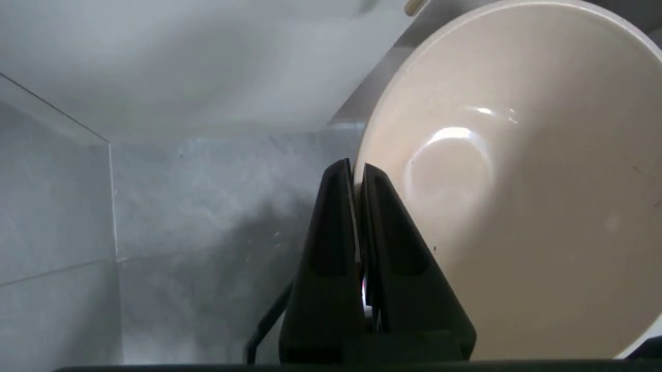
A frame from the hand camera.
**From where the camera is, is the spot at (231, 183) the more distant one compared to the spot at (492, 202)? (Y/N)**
Y.

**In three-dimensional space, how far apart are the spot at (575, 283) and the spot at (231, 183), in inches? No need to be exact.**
About 27 inches.

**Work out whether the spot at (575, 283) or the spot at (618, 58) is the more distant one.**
The spot at (575, 283).

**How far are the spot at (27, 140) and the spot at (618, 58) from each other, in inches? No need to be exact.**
About 22 inches.

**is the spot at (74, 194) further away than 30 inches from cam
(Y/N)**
N.

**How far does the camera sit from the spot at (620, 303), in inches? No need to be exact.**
About 6 inches.

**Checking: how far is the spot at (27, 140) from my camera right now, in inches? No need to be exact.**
About 16 inches.

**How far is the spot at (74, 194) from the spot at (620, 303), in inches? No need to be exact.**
About 26 inches.

